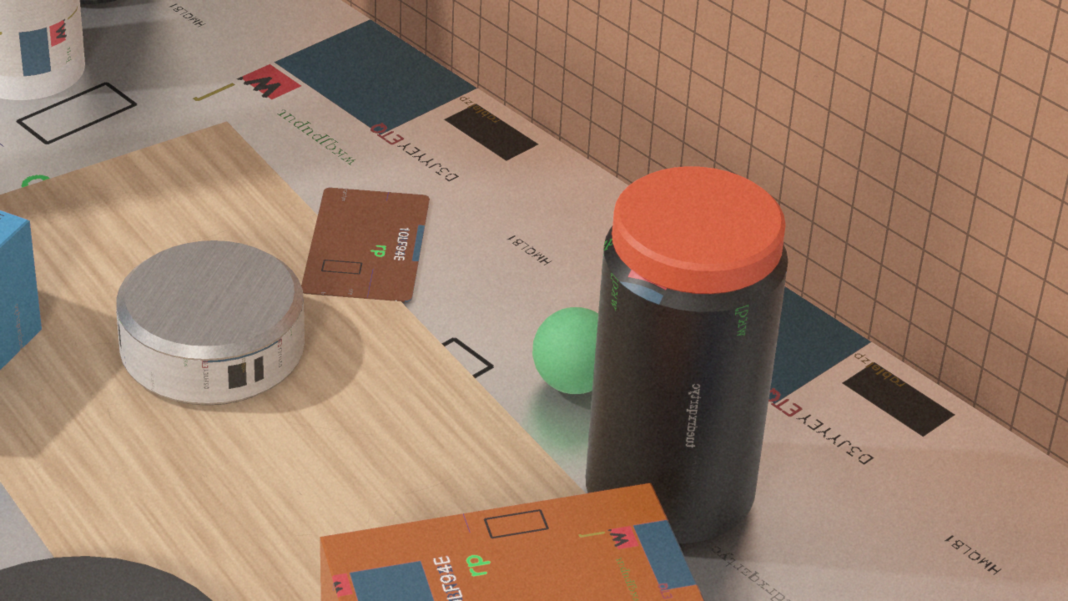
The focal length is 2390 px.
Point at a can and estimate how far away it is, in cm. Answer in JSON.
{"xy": [210, 322], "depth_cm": 107.4}
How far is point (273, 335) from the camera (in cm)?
107.3
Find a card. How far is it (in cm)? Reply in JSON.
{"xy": [366, 244], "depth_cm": 118.0}
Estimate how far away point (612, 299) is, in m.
0.962
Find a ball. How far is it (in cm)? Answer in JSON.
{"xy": [567, 350], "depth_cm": 107.6}
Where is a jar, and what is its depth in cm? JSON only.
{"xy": [687, 345], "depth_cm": 95.0}
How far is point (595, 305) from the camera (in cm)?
115.4
